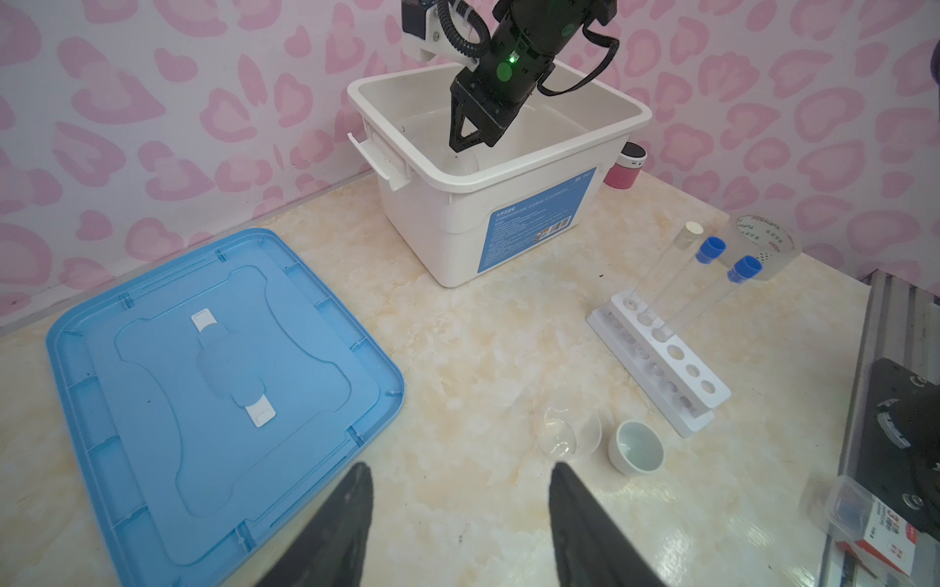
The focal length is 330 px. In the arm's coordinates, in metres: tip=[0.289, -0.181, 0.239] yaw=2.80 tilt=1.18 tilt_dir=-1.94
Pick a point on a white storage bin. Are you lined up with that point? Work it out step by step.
White storage bin: at (475, 204)
Spot straight below the gripper: (434, 555)
Error right in the picture ≈ 0.027 m
Error up in the picture ≈ 0.254 m
Picture right, in the arm's axes = (cos(yaw), sin(yaw)) = (cos(2.80), sin(2.80)) = (-0.942, 0.335)
Picture up, in the arm's axes = (-sin(yaw), cos(yaw)) = (-0.335, -0.942)
Move = error right · picture right + error up · picture up = 0.027 · (-0.942, 0.335) + 0.254 · (-0.335, -0.942) = (-0.111, -0.230) m
New position = tip + move = (0.289, -0.181) + (-0.111, -0.230) = (0.178, -0.411) m
Length of the move = √((-0.111)² + (-0.230)²) = 0.255 m
Lined up (within 0.02 m)? 0.255 ≥ 0.02, so no
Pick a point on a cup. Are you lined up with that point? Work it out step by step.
Cup: at (634, 447)
Spot straight below the gripper: (434, 555)
Error right in the picture ≈ 0.191 m
Error up in the picture ≈ 0.077 m
Picture right, in the arm's axes = (cos(yaw), sin(yaw)) = (cos(2.80), sin(2.80)) = (-0.942, 0.335)
Picture up, in the arm's axes = (-sin(yaw), cos(yaw)) = (-0.335, -0.942)
Move = error right · picture right + error up · picture up = 0.191 · (-0.942, 0.335) + 0.077 · (-0.335, -0.942) = (-0.206, -0.009) m
New position = tip + move = (0.289, -0.181) + (-0.206, -0.009) = (0.083, -0.190) m
Length of the move = √((-0.206)² + (-0.009)²) = 0.206 m
Lined up (within 0.02 m)? 0.206 ≥ 0.02, so no
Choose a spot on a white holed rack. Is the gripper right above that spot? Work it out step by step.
White holed rack: at (677, 380)
Spot straight below the gripper: (434, 555)
Error right in the picture ≈ 0.241 m
Error up in the picture ≈ 0.130 m
Picture right, in the arm's axes = (cos(yaw), sin(yaw)) = (cos(2.80), sin(2.80)) = (-0.942, 0.335)
Picture up, in the arm's axes = (-sin(yaw), cos(yaw)) = (-0.335, -0.942)
Move = error right · picture right + error up · picture up = 0.241 · (-0.942, 0.335) + 0.130 · (-0.335, -0.942) = (-0.271, -0.042) m
New position = tip + move = (0.289, -0.181) + (-0.271, -0.042) = (0.018, -0.223) m
Length of the move = √((-0.271)² + (-0.042)²) = 0.274 m
Lined up (within 0.02 m)? 0.274 ≥ 0.02, so no
